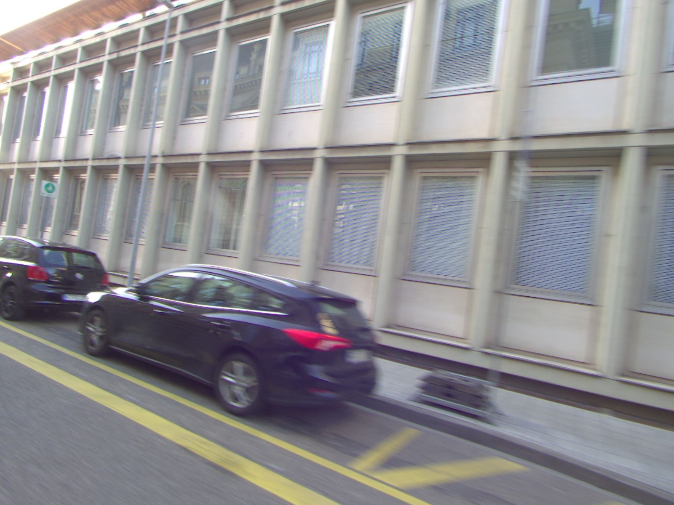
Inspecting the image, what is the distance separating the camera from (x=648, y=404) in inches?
247

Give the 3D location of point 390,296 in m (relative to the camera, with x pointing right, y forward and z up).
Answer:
(1.08, 8.61, -0.88)

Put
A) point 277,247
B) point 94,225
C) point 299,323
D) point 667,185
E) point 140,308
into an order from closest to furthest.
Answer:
point 299,323, point 140,308, point 667,185, point 277,247, point 94,225

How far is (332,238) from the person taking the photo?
961 cm

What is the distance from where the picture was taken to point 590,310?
7.04 meters

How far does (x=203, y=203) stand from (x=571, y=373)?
9.46 meters

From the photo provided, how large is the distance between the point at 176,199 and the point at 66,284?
4987mm

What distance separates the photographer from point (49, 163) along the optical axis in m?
15.9

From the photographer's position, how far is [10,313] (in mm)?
6900

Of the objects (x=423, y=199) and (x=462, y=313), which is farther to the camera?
(x=423, y=199)

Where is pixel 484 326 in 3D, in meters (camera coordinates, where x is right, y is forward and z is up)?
(2.61, 7.48, -1.26)

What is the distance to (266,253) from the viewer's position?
10536 millimetres

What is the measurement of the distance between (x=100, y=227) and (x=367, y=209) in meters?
10.4

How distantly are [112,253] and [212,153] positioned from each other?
5.19 m

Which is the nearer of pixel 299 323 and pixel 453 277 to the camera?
pixel 299 323

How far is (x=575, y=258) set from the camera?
7.28 m

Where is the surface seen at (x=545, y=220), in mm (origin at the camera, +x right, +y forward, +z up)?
(3673, 7556, 537)

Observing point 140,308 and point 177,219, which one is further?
point 177,219

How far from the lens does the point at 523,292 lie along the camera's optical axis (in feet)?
24.7

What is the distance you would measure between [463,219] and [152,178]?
983 cm

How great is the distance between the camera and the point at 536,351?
731cm

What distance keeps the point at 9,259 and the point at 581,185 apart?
10369 millimetres

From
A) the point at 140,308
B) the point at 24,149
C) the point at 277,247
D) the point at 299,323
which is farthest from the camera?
the point at 24,149
